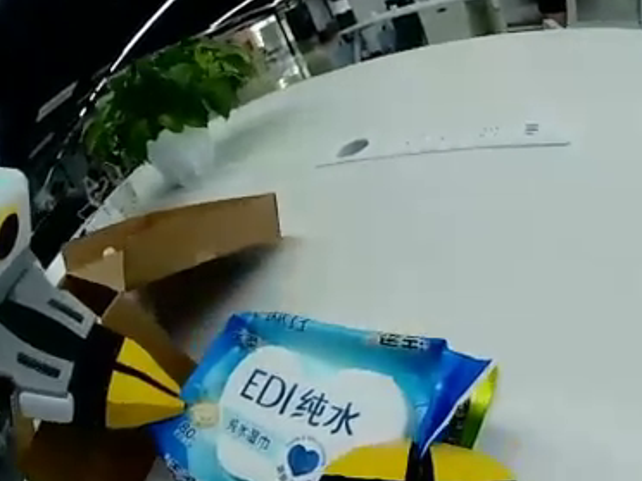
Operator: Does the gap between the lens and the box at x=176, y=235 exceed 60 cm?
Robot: no
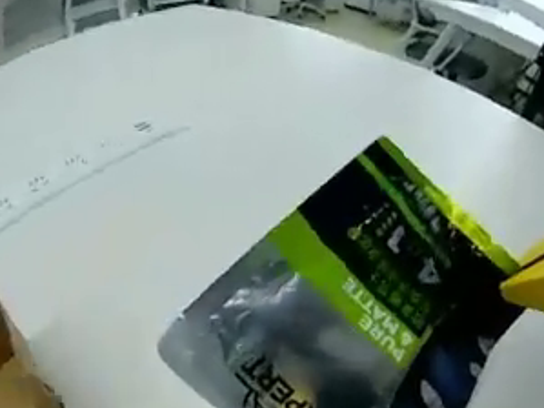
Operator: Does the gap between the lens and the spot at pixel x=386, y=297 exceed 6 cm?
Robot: yes
